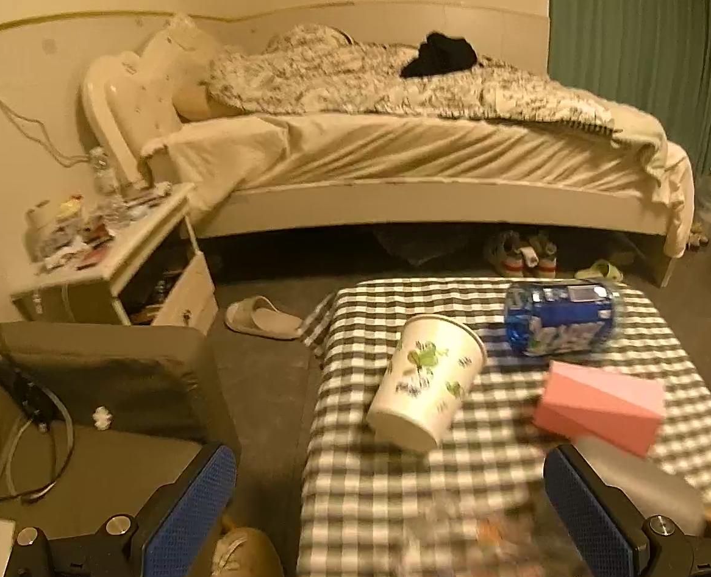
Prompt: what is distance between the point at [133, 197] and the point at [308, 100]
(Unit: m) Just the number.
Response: 0.639

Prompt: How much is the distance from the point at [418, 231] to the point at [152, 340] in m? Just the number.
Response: 1.175

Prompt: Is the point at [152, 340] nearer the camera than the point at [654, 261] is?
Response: Yes.

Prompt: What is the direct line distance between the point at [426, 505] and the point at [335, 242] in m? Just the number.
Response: 1.427

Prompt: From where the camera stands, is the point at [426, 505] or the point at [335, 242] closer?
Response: point at [426, 505]

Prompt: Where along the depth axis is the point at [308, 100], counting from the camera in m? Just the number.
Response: 1.159

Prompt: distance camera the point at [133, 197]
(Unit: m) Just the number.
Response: 0.895

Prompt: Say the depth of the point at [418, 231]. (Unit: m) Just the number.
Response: 1.492

